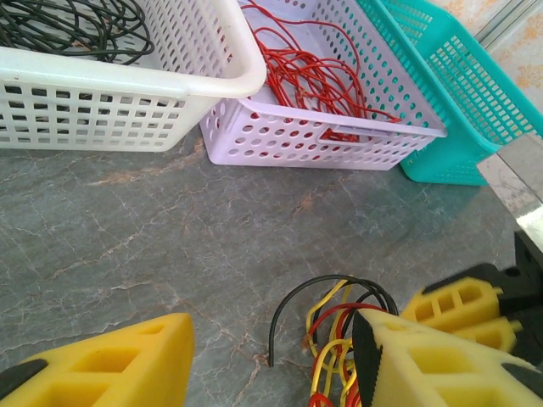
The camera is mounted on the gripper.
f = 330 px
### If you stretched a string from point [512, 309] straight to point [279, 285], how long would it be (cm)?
around 14.9 cm

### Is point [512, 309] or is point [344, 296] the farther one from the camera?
point [344, 296]

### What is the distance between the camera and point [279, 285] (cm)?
around 25.9 cm

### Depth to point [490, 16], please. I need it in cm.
around 69.7 cm

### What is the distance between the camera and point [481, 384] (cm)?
around 5.7 cm

